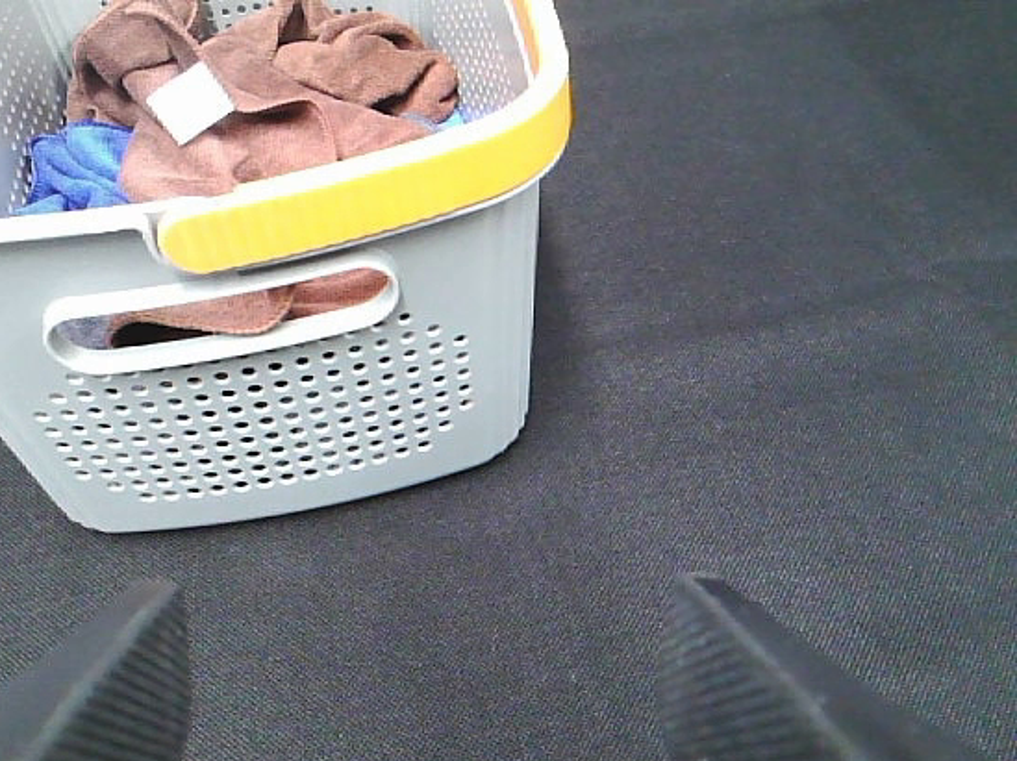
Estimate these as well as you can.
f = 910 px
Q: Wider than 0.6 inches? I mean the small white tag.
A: yes
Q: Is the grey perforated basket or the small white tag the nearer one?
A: the grey perforated basket
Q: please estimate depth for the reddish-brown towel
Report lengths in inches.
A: 17.7 inches
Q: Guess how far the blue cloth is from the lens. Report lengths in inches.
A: 19.2 inches
